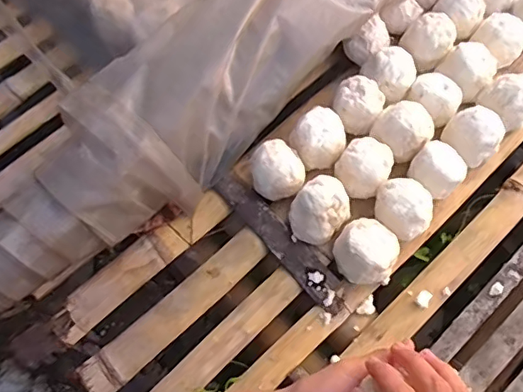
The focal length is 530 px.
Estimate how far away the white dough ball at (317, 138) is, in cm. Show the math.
Opposite edges: (302, 115), (334, 163)
Actual size: about 7.5 cm
Size in pixels = sqrt((334 - 302)^2 + (163 - 115)^2) = 58 px
Depth = focal length * actual size / size in pixels = 530 * 7.5 / 58 = 68.5 cm
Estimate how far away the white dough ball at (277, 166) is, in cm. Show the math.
Opposite edges: (277, 138), (277, 200)
Actual size: about 8.0 cm
Size in pixels = 200 - 138 = 62 px
Depth = focal length * actual size / size in pixels = 530 * 8.0 / 62 = 68.4 cm
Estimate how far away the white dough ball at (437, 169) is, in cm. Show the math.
Opposite edges: (418, 151), (458, 185)
Actual size: about 6.8 cm
Size in pixels = sqrt((458 - 418)^2 + (185 - 151)^2) = 52 px
Depth = focal length * actual size / size in pixels = 530 * 6.8 / 52 = 69.3 cm
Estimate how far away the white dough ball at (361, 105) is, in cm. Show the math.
Opposite edges: (376, 82), (345, 130)
Actual size: about 7.7 cm
Size in pixels = sqrt((376 - 345)^2 + (130 - 82)^2) = 57 px
Depth = focal length * actual size / size in pixels = 530 * 7.7 / 57 = 71.6 cm
